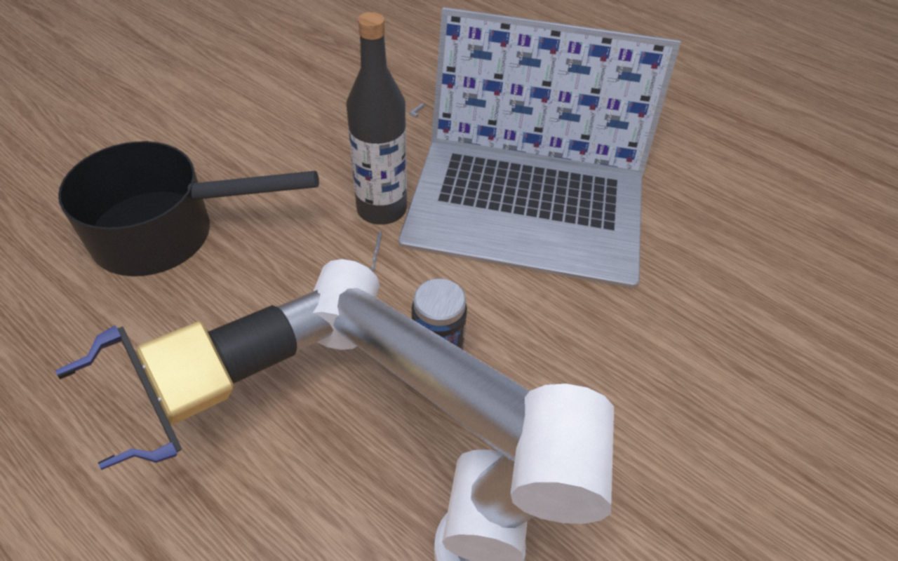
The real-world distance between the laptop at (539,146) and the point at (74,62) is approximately 853 mm.
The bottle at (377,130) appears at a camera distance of 842 mm.
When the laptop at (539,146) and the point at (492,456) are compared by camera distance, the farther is the laptop at (539,146).
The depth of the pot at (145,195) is 988 mm.
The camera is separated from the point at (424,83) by 1202 mm.
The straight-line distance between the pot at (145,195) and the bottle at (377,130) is 394 mm.
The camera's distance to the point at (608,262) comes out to 928 mm.
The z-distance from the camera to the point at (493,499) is 522 mm.
